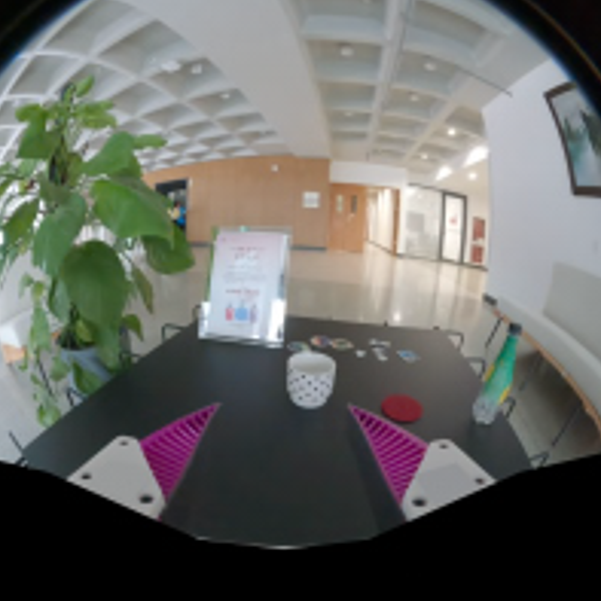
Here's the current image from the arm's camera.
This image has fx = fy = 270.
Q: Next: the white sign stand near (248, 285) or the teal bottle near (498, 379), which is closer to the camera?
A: The teal bottle
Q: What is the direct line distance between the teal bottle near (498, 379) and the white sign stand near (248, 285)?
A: Roughly 66.3 centimeters
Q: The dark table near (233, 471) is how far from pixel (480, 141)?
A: Roughly 626.4 centimeters
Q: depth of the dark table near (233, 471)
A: Roughly 31.1 centimeters
